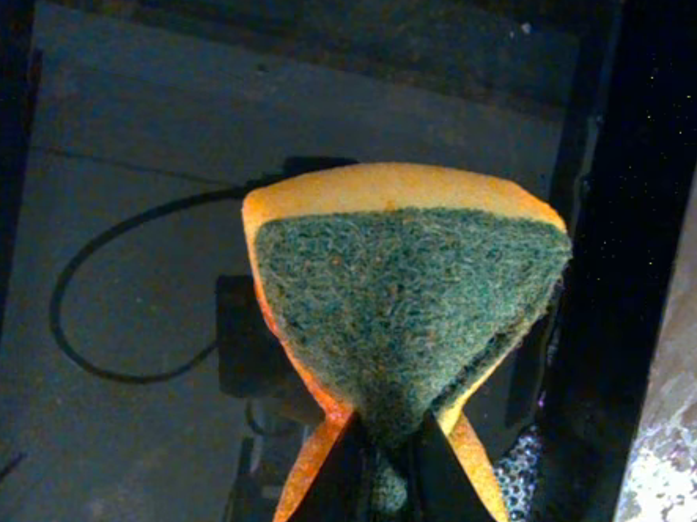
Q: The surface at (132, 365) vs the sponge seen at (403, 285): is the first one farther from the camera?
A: yes
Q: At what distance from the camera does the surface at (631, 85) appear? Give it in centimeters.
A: approx. 13.8 centimetres
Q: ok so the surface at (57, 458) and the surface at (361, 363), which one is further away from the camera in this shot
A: the surface at (57, 458)
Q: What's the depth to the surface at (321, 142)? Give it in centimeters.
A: approx. 14.9 centimetres
